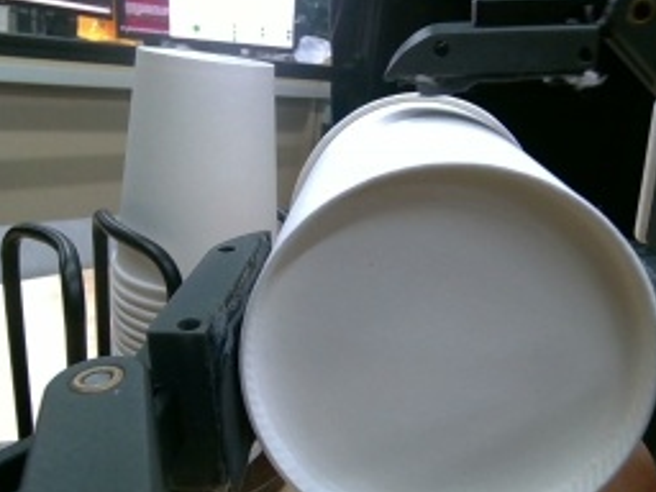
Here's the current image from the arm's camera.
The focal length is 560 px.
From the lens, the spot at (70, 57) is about 107.7 centimeters away.
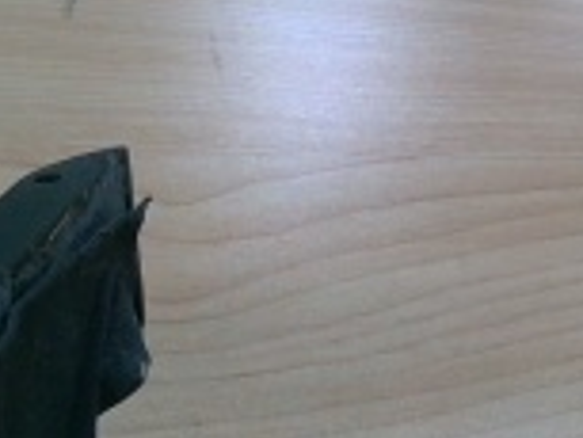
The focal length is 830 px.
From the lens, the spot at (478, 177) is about 19.3 centimeters away.
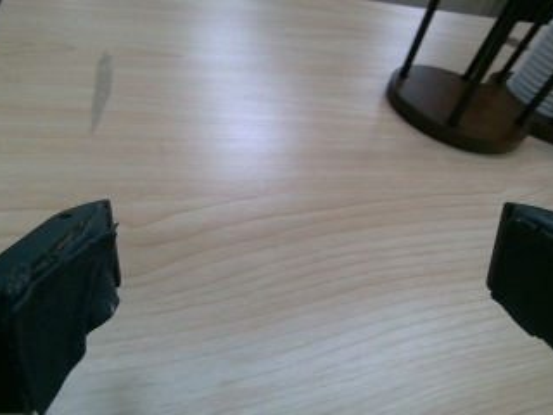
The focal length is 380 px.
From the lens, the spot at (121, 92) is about 22.3 centimeters away.
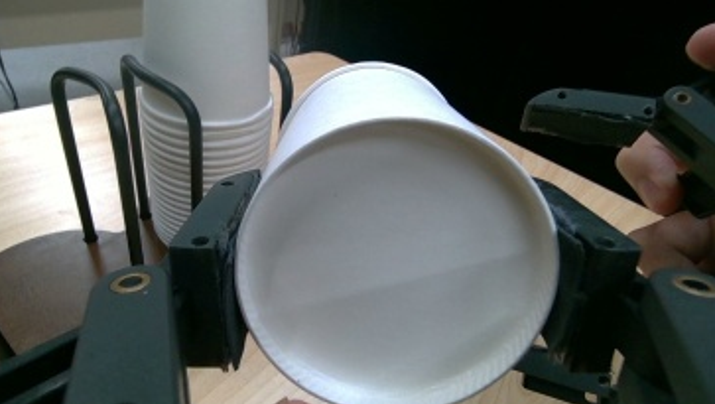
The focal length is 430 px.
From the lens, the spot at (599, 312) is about 7.6 centimeters away.
